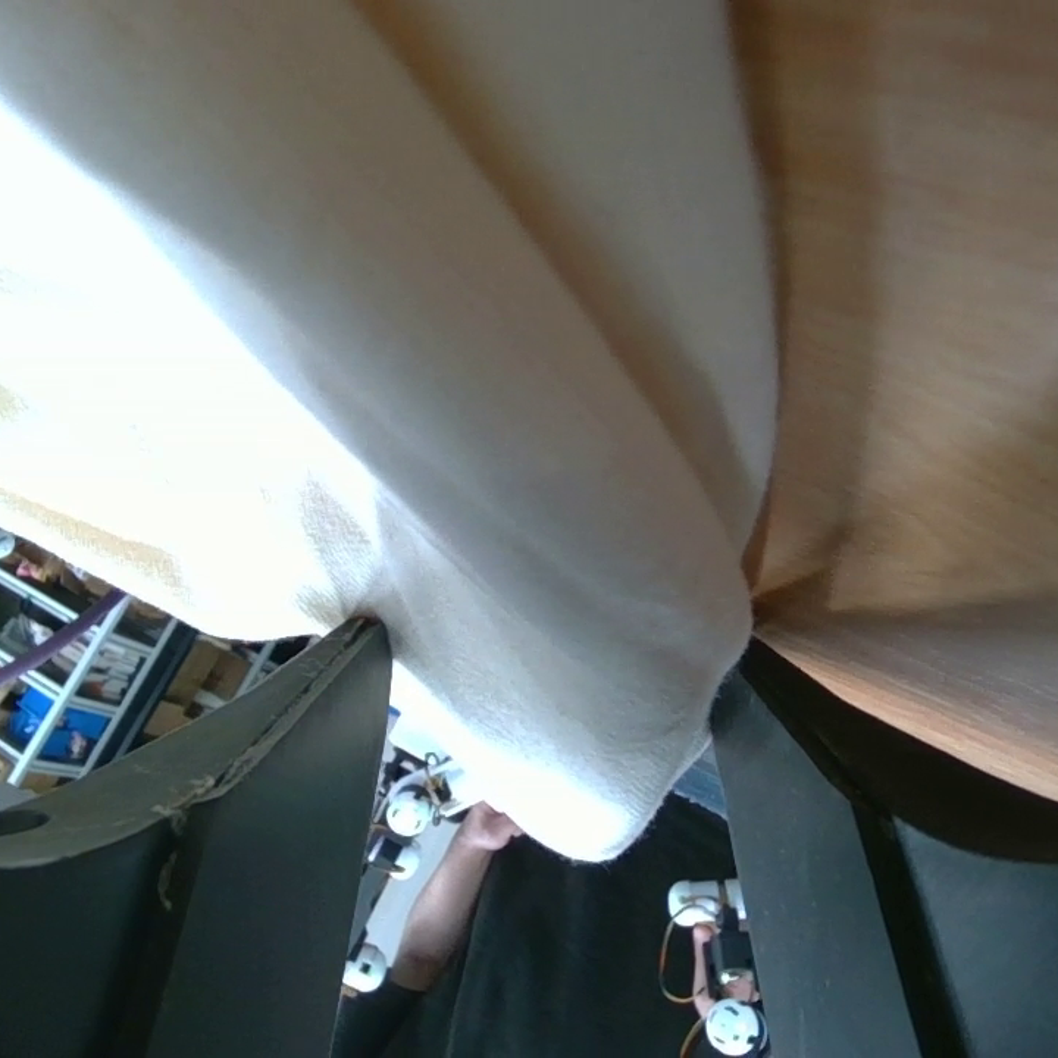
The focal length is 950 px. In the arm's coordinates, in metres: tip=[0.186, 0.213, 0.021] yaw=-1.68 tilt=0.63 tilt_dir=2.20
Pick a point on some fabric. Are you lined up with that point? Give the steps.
Fabric: at (193, 200)
Where the gripper would land if lowered vertically: (546, 635)
Error right in the image ≈ -0.029 m
Error up in the image ≈ 0.090 m
Image right, in the arm's axes = (cos(yaw), sin(yaw)) = (cos(-1.68), sin(-1.68)) = (-0.109, -0.994)
Image up, in the arm's axes = (-sin(yaw), cos(yaw)) = (0.994, -0.109)
Move = error right × image right + error up × image up = -0.029 × (-0.109, -0.994) + 0.090 × (0.994, -0.109) = (0.093, 0.019) m
New position = tip + move = (0.186, 0.213) + (0.093, 0.019) = (0.279, 0.232) m
Distance to move = √(0.093² + 0.019²) = 0.095 m
Lined up (within 0.02 m)? 0.095 ≥ 0.02, so no
